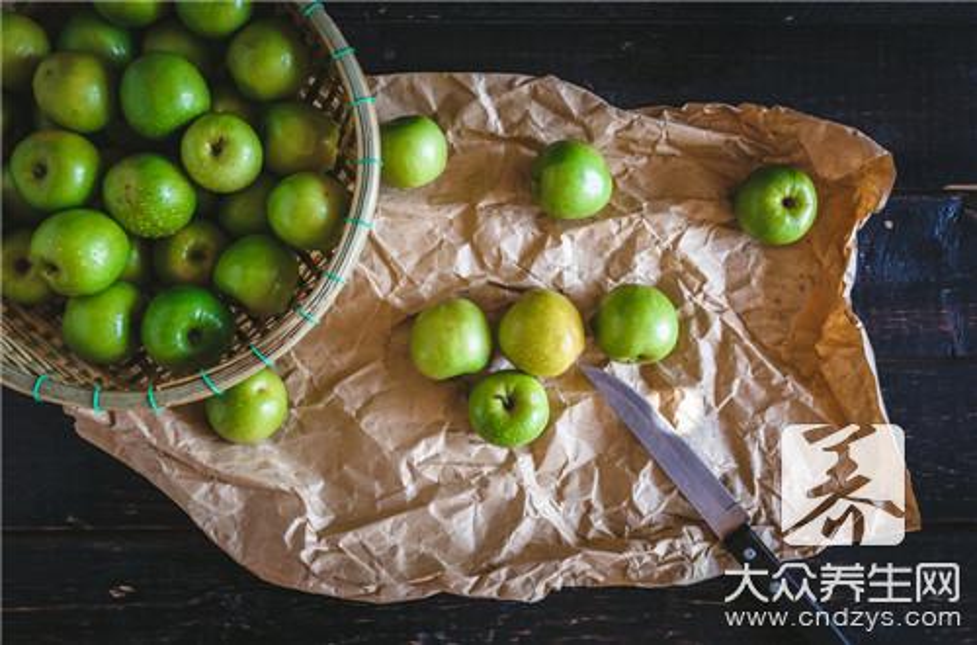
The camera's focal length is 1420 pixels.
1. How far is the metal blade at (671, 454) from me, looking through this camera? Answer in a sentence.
The z-distance from the camera to the metal blade at (671, 454) is 42.6 in.
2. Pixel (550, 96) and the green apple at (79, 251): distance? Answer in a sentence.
Measured point to point, pixel (550, 96) and the green apple at (79, 251) are 14.8 in apart.
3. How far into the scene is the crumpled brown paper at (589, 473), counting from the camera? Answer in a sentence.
The distance between the lens and the crumpled brown paper at (589, 473) is 43.1 in.
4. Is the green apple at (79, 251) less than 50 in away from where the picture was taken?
yes
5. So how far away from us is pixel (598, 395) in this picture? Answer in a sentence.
The camera sees pixel (598, 395) at a depth of 43.3 in.
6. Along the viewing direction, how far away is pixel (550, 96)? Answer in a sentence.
Pixel (550, 96) is at a depth of 43.5 in.
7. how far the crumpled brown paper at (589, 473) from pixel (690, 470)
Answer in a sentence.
The distance of the crumpled brown paper at (589, 473) from pixel (690, 470) is about 3.1 in.
